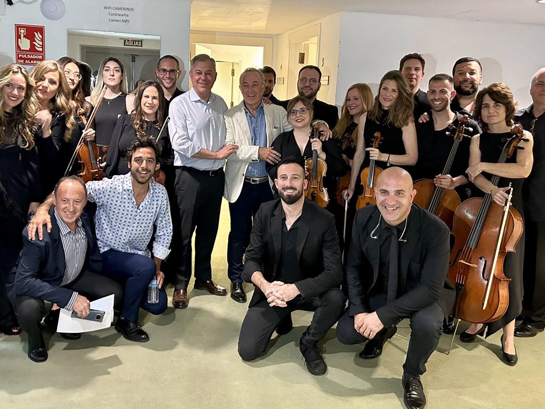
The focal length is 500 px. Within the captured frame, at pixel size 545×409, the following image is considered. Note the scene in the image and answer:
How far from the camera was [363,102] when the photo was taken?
3459mm

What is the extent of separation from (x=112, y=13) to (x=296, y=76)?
9.52 feet

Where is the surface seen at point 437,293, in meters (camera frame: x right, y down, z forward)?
(0.79, 0.42, 2.44)

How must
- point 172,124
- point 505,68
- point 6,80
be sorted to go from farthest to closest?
1. point 505,68
2. point 172,124
3. point 6,80

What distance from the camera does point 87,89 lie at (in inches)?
131

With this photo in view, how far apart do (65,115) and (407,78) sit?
2375 mm

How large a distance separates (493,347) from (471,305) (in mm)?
561

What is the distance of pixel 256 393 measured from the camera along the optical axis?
242 cm

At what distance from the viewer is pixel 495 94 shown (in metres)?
2.80

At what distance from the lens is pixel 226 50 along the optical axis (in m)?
8.05

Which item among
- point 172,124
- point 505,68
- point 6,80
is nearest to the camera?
point 6,80

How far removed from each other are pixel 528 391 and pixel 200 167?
2.20 meters

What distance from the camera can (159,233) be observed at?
2.97 metres

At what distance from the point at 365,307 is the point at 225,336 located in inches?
35.0

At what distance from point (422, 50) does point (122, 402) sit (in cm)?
412

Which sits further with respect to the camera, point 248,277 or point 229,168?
point 229,168

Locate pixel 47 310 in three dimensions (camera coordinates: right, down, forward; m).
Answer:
(-1.37, 0.64, 2.99)

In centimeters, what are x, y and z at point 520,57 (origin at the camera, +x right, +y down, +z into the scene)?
(247, -146, 499)

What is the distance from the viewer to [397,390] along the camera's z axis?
8.29ft

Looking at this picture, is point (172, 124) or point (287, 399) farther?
point (172, 124)

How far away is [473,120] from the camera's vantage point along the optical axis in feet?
10.3

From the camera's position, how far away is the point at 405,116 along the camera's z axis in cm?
311

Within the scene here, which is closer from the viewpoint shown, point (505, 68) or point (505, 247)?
point (505, 247)
